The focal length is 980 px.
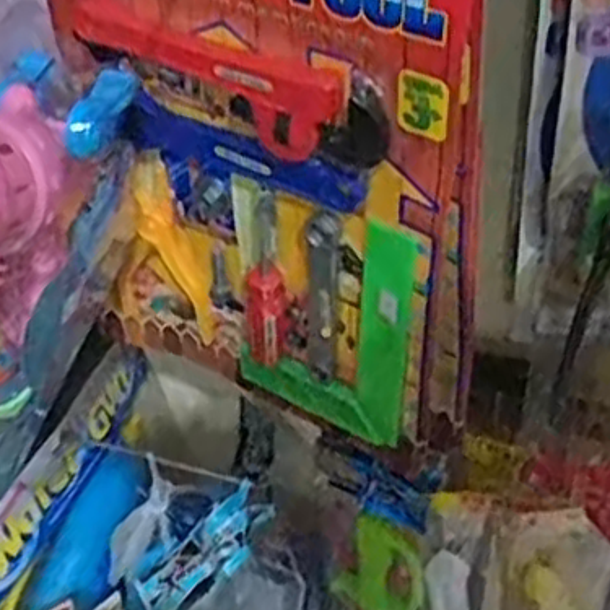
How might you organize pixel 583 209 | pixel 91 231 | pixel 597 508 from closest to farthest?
pixel 91 231
pixel 583 209
pixel 597 508

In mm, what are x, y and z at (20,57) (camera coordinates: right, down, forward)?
(-142, -123, 473)

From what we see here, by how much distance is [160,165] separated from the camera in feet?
1.886

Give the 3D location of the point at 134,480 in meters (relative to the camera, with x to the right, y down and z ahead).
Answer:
(-0.147, 0.151, 0.845)

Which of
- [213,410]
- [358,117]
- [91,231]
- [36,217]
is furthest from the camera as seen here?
[213,410]

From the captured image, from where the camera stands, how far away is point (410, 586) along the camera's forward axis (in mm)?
813

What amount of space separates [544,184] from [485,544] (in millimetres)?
321

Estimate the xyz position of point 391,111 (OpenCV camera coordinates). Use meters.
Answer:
(0.040, -0.091, 0.457)

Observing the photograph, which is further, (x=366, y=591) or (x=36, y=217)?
(x=366, y=591)

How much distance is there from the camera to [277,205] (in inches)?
21.43

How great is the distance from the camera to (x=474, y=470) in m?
0.801

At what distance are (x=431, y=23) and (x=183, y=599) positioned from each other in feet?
1.750

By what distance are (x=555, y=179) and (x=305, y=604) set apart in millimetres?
488

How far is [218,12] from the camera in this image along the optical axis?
1.553ft

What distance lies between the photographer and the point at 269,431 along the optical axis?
0.887 m

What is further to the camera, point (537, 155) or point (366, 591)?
point (366, 591)

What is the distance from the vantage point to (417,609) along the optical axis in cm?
82.5

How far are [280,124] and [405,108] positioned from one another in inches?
2.57

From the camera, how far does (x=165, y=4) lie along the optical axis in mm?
488

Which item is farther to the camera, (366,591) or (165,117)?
(366,591)

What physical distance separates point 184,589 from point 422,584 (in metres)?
0.190

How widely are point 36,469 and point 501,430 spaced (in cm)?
37.7

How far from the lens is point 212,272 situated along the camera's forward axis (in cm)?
61.7
